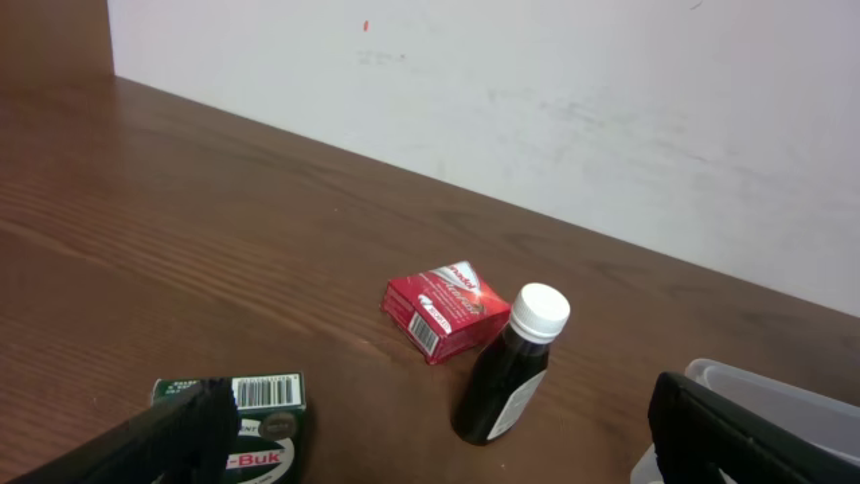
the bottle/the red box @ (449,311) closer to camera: bottle
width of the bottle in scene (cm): 3.9
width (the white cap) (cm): 3.0
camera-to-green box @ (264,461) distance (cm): 21.7
